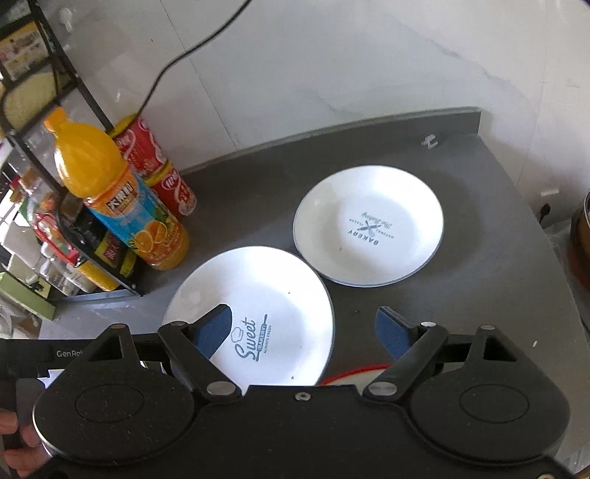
the spot at 139,286 vs the spot at 402,173 nearer: The spot at 402,173.
true distance the spot at 402,173 to the spot at 139,286: 425 mm.
Euclidean distance the spot at 388,171 to the spot at 103,113: 448 mm.
